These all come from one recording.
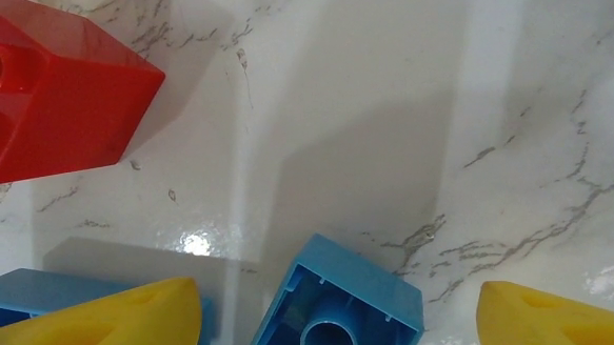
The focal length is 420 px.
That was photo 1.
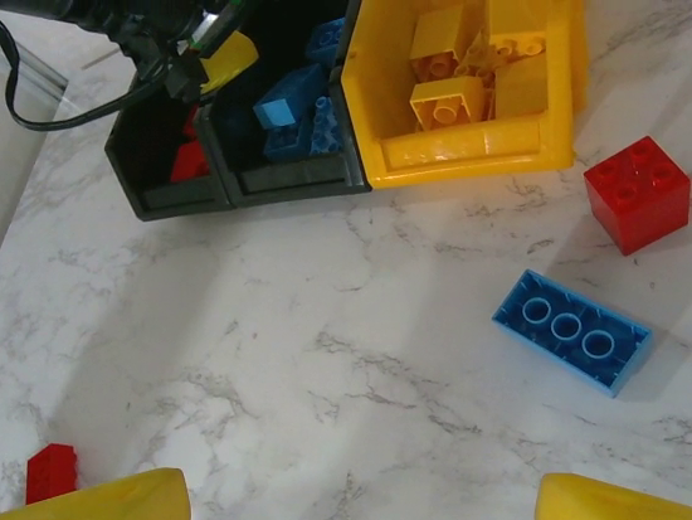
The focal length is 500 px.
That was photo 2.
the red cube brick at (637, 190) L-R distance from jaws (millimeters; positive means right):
119
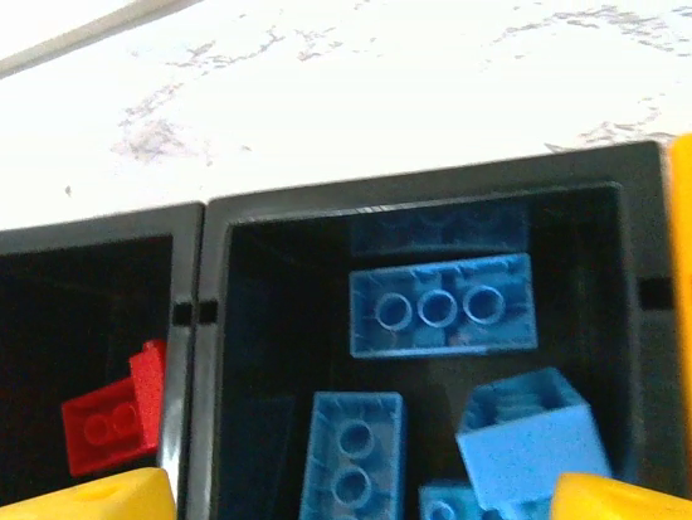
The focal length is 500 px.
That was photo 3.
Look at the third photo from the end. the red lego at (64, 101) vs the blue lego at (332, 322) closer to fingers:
blue lego
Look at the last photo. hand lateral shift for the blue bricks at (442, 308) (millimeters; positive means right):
28
